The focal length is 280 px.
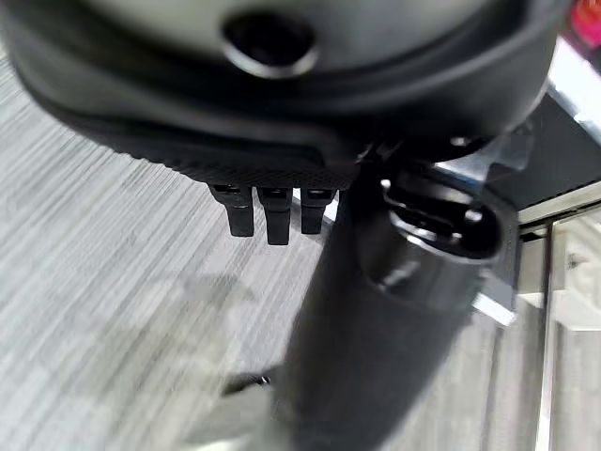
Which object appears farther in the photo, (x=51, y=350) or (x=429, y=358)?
(x=51, y=350)

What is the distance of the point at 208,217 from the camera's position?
26.02 inches

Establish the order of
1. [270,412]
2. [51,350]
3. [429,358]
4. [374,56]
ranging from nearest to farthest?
1. [374,56]
2. [429,358]
3. [270,412]
4. [51,350]

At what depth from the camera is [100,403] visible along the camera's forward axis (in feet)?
1.717

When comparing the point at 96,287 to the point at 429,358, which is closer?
the point at 429,358

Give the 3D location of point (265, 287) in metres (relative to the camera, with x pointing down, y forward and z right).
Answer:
(0.120, 0.664, -0.113)

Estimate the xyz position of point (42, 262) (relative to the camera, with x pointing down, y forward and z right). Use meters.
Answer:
(0.050, 0.546, -0.520)

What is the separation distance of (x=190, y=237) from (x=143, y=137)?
2.056ft

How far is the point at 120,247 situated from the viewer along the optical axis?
0.593 metres

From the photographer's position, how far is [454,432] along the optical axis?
742mm

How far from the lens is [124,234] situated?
60.1cm

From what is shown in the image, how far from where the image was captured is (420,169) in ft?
0.228

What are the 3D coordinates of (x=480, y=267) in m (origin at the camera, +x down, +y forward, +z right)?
(0.007, 0.062, 0.036)

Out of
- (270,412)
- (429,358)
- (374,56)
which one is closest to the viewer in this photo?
(374,56)

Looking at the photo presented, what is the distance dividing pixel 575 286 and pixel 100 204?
4.093 ft

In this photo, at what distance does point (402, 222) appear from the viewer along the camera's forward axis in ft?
0.219

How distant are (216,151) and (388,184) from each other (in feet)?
0.138

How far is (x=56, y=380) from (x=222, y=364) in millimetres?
286

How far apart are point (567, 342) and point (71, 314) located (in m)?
1.328

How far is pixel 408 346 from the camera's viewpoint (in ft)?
0.230

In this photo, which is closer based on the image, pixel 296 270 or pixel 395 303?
pixel 395 303

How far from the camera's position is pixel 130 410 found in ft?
1.756

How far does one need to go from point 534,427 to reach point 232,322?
0.875m
